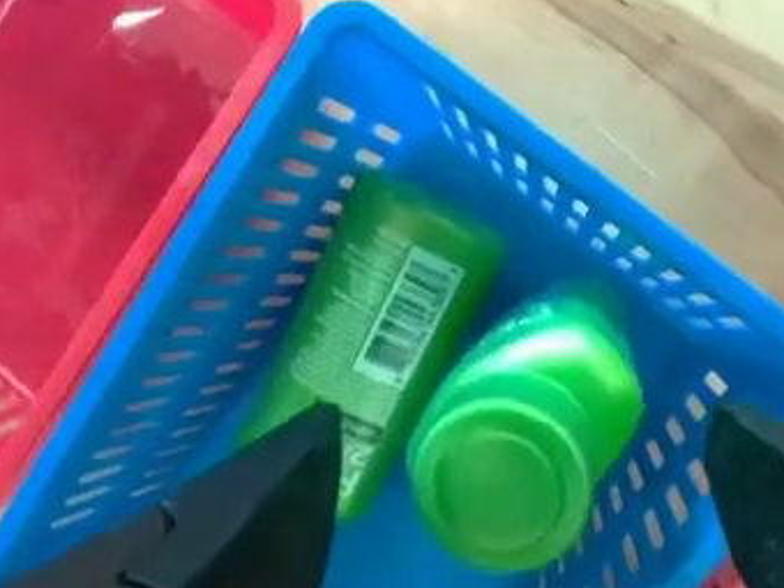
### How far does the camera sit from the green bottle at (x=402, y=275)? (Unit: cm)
16.3 centimetres or so.

